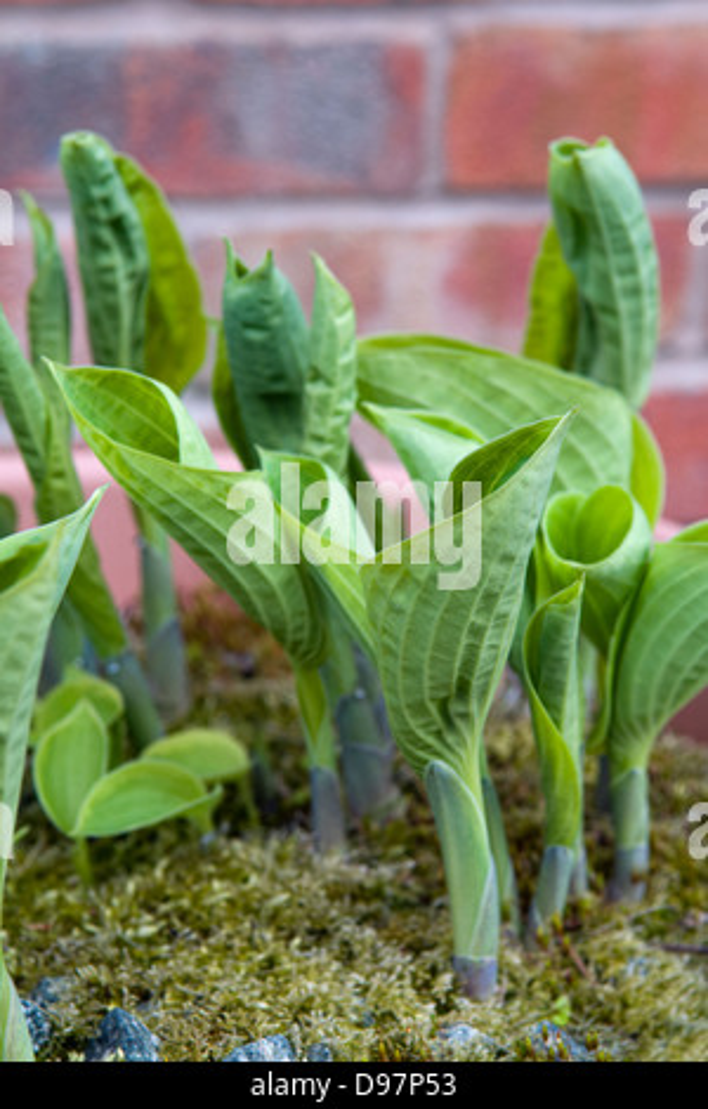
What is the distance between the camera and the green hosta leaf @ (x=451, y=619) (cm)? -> 47.7
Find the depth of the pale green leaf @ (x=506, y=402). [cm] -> 57.4
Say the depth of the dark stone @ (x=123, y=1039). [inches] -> 20.3
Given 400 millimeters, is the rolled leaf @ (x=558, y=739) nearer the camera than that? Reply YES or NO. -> NO
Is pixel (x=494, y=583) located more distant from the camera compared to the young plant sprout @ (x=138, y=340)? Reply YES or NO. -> NO
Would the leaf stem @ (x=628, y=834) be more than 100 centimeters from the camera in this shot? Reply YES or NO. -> NO
